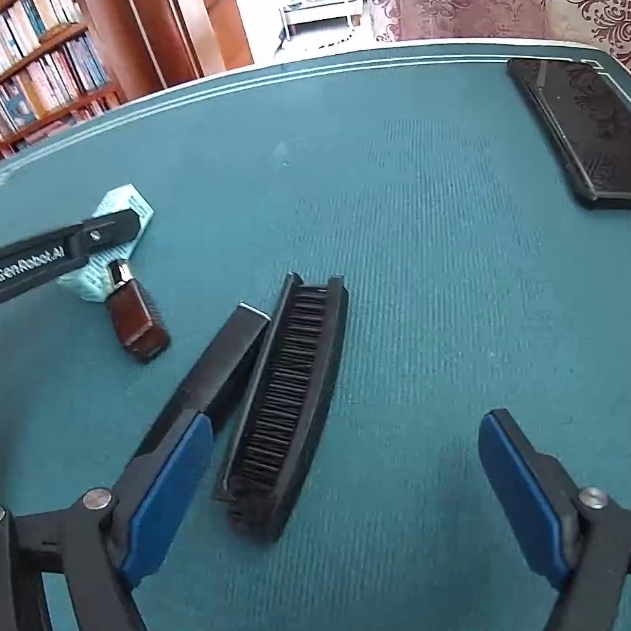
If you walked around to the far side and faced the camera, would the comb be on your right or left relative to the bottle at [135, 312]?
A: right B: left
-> B: left
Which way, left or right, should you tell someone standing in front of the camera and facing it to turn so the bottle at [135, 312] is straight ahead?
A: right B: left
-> A: right
